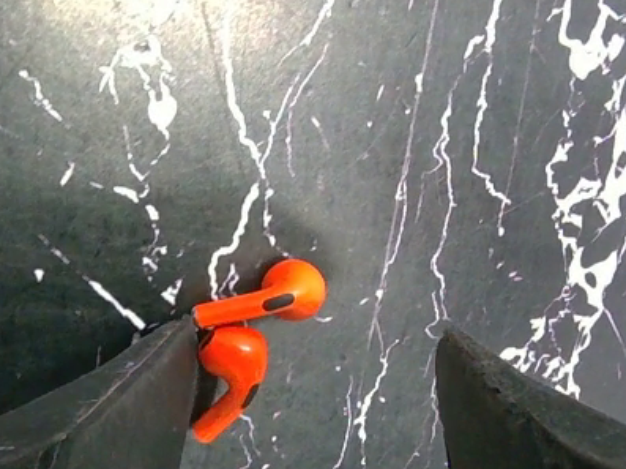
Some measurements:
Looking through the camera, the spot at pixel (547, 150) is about 19.6 cm away.
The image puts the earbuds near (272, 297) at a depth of 14.8 cm.
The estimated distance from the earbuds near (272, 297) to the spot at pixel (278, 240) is 1.6 cm.
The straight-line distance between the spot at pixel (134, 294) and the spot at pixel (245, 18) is 6.6 cm.
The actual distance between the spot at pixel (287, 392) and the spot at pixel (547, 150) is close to 11.0 cm.
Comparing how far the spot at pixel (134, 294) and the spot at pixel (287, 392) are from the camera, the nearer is the spot at pixel (134, 294).
